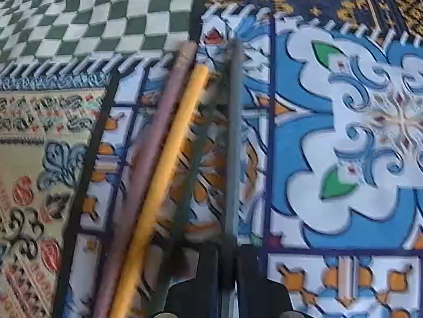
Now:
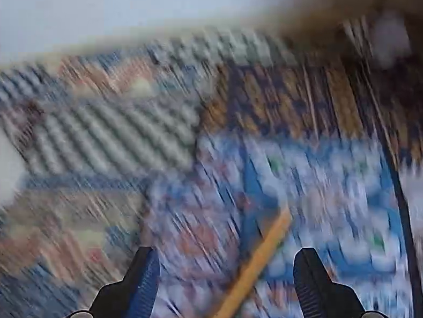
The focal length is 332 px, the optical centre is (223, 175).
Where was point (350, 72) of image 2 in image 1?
out of view
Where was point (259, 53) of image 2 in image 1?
out of view
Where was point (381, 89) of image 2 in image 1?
out of view
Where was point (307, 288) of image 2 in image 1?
on the gripper
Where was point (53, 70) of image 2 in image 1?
out of view
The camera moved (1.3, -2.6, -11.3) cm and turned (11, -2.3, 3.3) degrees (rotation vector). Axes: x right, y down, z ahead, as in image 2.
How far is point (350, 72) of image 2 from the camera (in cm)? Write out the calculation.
Same point in image 1: out of view, so can't triangulate
Depth by eye ~ 35.1 cm
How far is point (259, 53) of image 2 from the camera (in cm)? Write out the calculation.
Same point in image 1: out of view, so can't triangulate
Depth by eye ~ 37.3 cm
